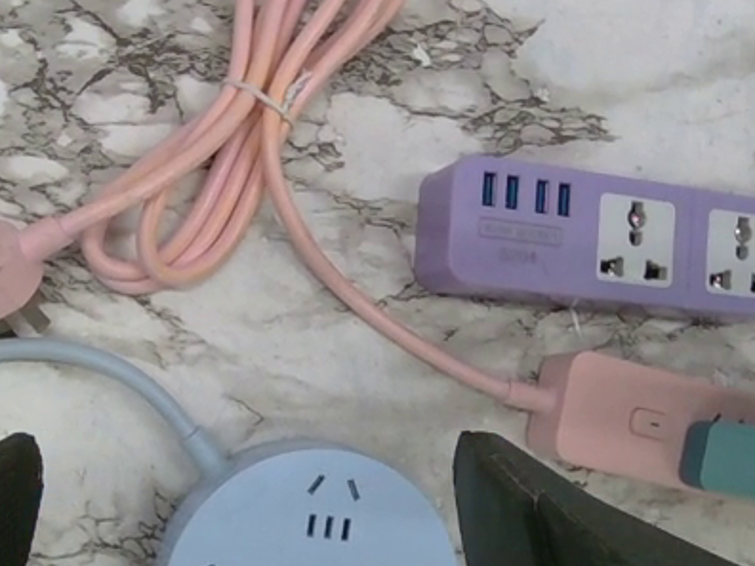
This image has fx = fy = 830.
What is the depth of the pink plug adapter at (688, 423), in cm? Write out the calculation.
Actual span ≈ 4.4 cm
Opposite edges: (673, 486), (700, 379)
Apparent span = √((700 - 673)² + (486 - 379)²) = 110 px
Distance from the camera = focal length · actual span / apparent span = 830 · 4.4 / 110 = 33.2 cm
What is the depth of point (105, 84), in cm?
30.2
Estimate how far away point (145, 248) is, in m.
0.282
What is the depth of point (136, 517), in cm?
30.1
